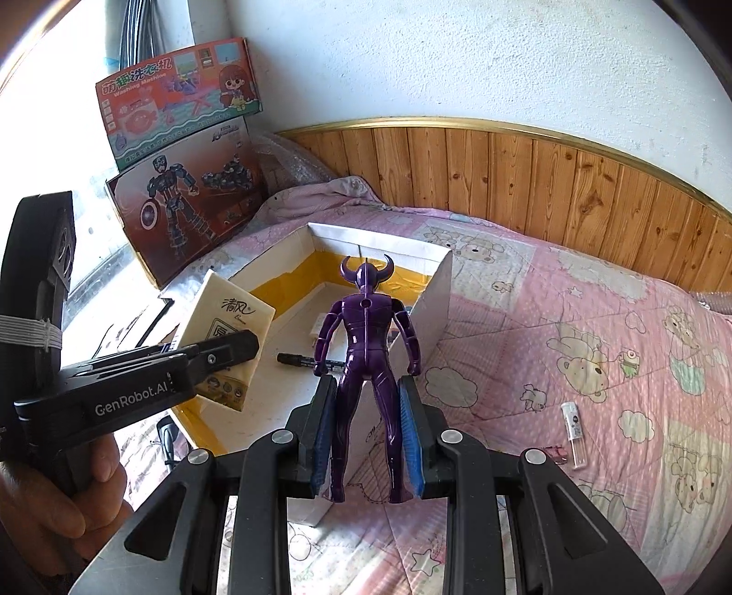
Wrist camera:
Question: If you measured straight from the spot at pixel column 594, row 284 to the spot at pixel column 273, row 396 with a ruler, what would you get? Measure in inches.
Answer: About 21.7 inches.

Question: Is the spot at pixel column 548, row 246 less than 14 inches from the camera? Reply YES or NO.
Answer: NO.

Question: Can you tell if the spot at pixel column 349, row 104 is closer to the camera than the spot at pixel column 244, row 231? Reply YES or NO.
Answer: YES.

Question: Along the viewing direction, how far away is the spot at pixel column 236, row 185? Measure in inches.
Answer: About 27.7 inches.

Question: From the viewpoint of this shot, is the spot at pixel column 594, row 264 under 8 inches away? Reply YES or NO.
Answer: NO.

